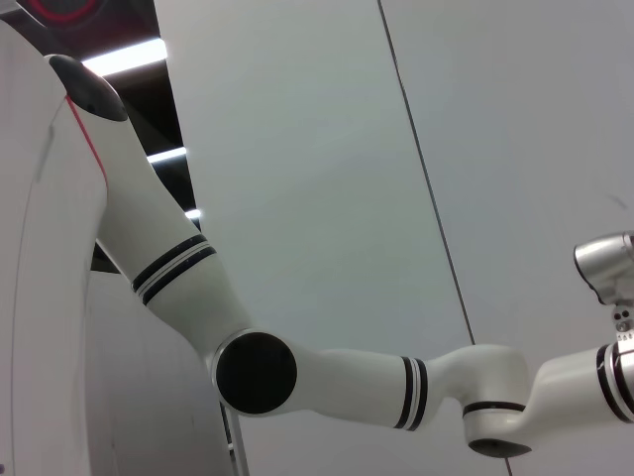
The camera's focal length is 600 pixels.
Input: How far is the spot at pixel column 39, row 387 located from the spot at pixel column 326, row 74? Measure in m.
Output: 0.753 meters
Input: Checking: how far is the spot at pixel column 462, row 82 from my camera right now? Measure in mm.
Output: 883 millimeters
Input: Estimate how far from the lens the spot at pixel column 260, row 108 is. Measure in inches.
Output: 38.0 inches
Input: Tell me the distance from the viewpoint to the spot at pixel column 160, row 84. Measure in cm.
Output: 404.4 centimeters
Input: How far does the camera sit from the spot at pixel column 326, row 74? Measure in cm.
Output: 94.1 centimeters
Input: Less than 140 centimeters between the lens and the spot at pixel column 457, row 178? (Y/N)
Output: Y
